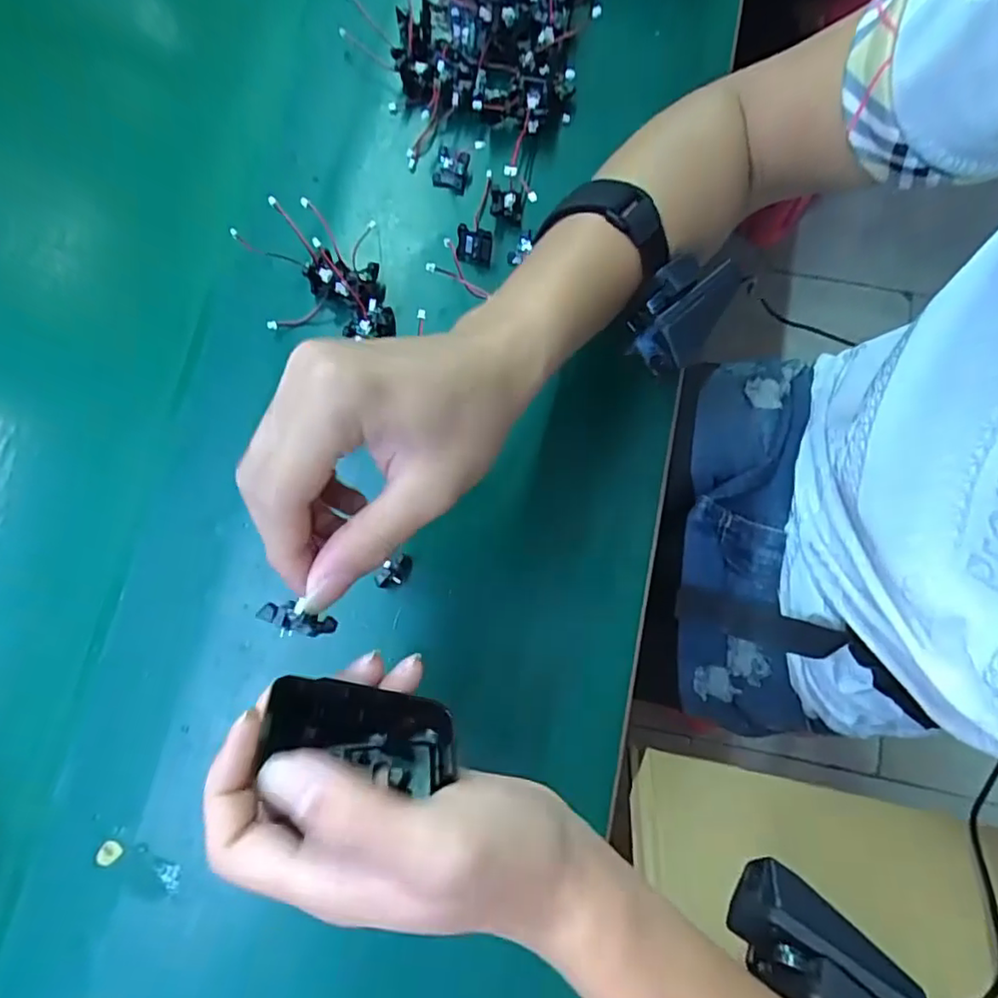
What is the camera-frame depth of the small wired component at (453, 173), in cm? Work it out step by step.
Edges: (465, 151), (453, 193)
Actual size across the line of sight ≈ 3.0 cm
Size in the image = √((465 - 453)² + (193 - 151)²) = 44 px
Focal length ≈ 610 px
Depth = focal length × actual size / size in the image = 610 × 3.0 / 44 = 41.6 cm
